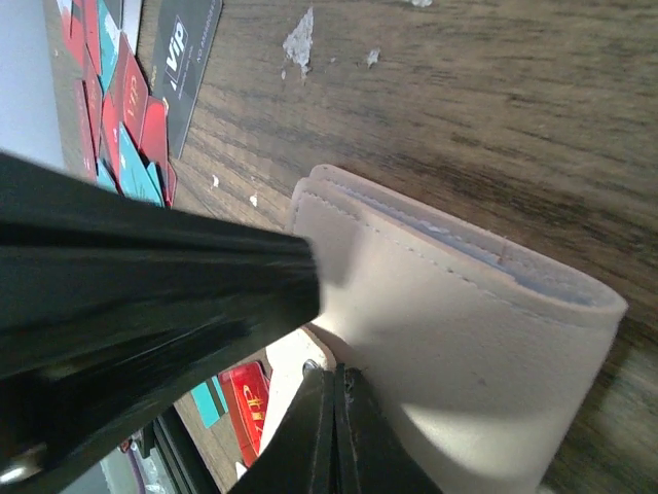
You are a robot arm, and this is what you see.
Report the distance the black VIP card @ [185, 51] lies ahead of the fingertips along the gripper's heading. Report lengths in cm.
12.4cm.

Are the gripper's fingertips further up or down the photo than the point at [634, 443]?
Up.

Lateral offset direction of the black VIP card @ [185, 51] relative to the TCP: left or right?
Left.

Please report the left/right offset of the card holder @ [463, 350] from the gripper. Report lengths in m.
0.025m right.

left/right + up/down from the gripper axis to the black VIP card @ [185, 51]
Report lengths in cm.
6.6cm left, then 7.5cm up.

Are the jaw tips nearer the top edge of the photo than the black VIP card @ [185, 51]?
No.

